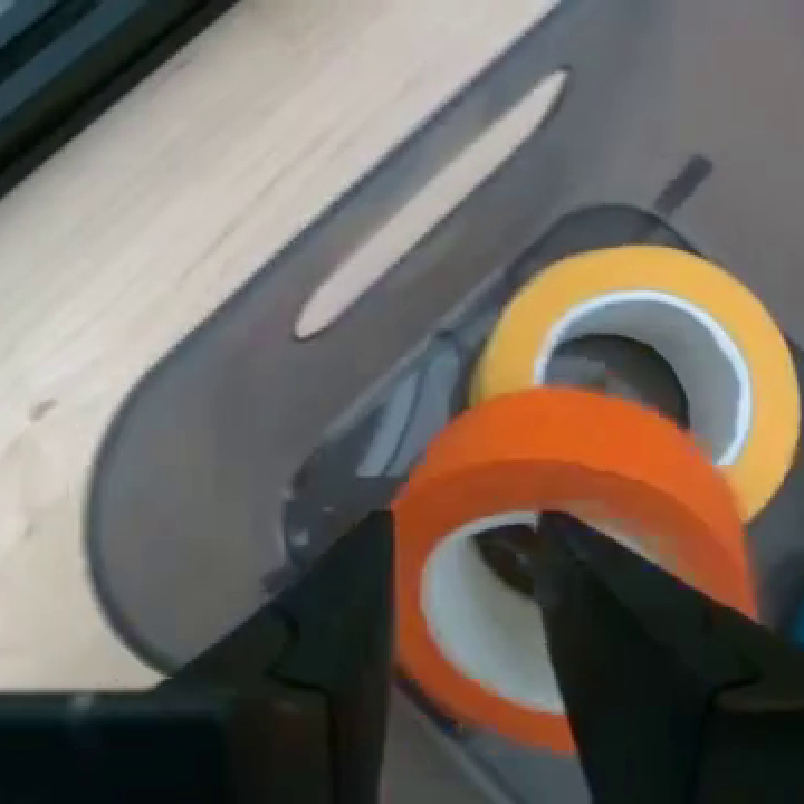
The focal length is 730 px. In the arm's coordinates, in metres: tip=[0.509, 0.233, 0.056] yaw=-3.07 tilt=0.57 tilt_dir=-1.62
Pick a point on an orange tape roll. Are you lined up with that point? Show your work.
Orange tape roll: pixel (575, 452)
Spot straight below the gripper: (463, 535)
Error right in the picture ≈ 0.014 m
Error up in the picture ≈ 0.011 m
Picture right, in the arm's axes = (cos(yaw), sin(yaw)) = (cos(-3.07), sin(-3.07)) = (-0.997, -0.072)
Picture up, in the arm's axes = (-sin(yaw), cos(yaw)) = (0.072, -0.997)
Move = error right × picture right + error up × picture up = 0.014 × (-0.997, -0.072) + 0.011 × (0.072, -0.997) = (-0.013, -0.012) m
New position = tip + move = (0.509, 0.233) + (-0.013, -0.012) = (0.496, 0.221) m
Length of the move = √((-0.013)² + (-0.012)²) = 0.018 m
Lined up (within 0.02 m)? 0.018 < 0.02, so yes
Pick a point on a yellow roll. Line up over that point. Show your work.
Yellow roll: pixel (659, 336)
Spot straight below the gripper: (463, 535)
Error right in the picture ≈ 0.045 m
Error up in the picture ≈ 0.041 m
Picture right, in the arm's axes = (cos(yaw), sin(yaw)) = (cos(-3.07), sin(-3.07)) = (-0.997, -0.072)
Picture up, in the arm's axes = (-sin(yaw), cos(yaw)) = (0.072, -0.997)
Move = error right × picture right + error up × picture up = 0.045 × (-0.997, -0.072) + 0.041 × (0.072, -0.997) = (-0.042, -0.044) m
New position = tip + move = (0.509, 0.233) + (-0.042, -0.044) = (0.467, 0.189) m
Length of the move = √((-0.042)² + (-0.044)²) = 0.061 m
Lined up before the move (within 0.02 m)? 0.061 ≥ 0.02, so no
